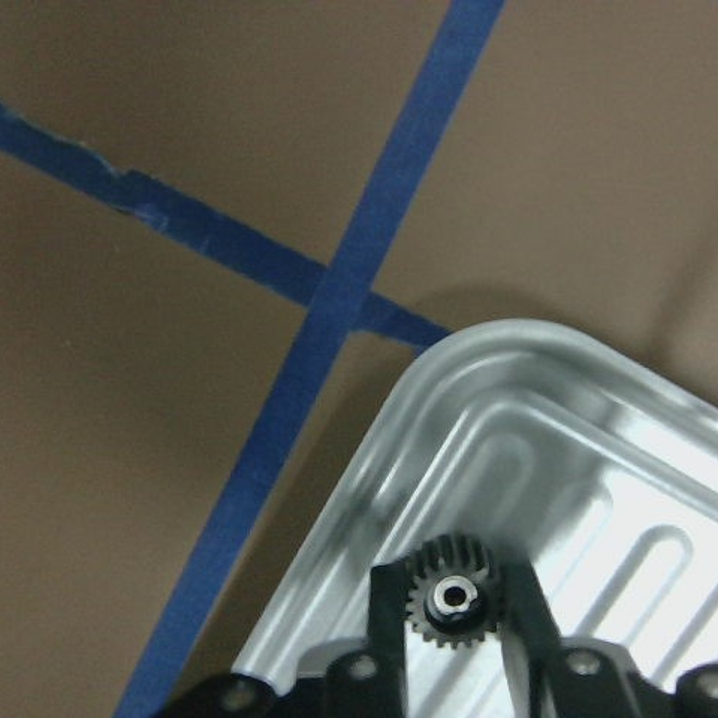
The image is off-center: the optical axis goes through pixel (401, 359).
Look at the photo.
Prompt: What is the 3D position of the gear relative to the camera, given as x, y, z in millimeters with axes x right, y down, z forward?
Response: (11, 45, 141)

